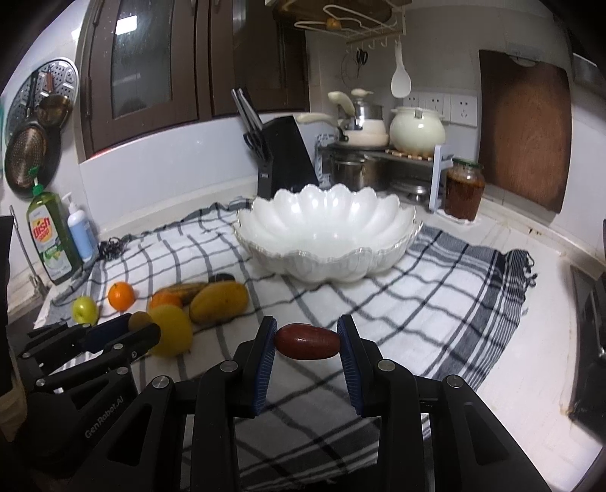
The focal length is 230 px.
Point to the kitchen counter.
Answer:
(544,315)

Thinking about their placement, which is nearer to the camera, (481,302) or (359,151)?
(481,302)

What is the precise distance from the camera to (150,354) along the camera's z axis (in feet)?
0.690

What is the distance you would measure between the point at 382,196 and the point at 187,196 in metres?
0.557

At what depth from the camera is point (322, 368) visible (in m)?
0.203

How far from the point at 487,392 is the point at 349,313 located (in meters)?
0.182

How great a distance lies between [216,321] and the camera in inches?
9.89

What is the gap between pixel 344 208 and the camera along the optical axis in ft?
1.500

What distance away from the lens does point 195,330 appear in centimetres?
24.5

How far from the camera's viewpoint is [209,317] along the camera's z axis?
0.243 meters

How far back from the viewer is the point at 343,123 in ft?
1.944

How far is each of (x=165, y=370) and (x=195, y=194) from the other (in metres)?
0.521

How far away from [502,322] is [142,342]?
0.365 m

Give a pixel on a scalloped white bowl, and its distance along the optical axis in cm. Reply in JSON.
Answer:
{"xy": [326, 235], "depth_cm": 42.6}

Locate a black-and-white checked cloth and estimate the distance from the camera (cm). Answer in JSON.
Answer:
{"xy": [398, 303], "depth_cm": 26.7}

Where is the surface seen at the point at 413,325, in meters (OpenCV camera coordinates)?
(0.119, 0.073, 0.235)

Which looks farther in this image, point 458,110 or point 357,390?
point 458,110

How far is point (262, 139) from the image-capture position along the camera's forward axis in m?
0.526

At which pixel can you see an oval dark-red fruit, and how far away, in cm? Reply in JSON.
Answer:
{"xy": [307, 343], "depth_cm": 10.7}

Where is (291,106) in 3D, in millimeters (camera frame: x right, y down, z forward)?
(-52, -543, 699)

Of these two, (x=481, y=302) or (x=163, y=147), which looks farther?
(x=163, y=147)
